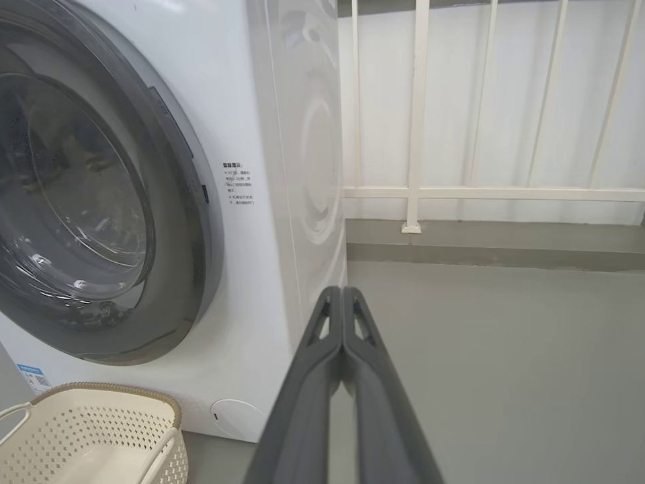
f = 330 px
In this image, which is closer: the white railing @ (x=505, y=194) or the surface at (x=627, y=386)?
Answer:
I'd say the surface at (x=627, y=386).
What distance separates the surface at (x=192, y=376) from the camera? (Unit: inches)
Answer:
About 19.3 in from the camera.
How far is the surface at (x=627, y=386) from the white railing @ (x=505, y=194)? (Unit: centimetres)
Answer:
Straight line: 59.0 cm.
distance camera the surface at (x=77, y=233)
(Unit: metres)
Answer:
Close to 0.485 m.
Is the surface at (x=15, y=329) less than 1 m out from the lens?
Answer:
Yes
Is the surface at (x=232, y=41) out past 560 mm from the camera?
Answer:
No
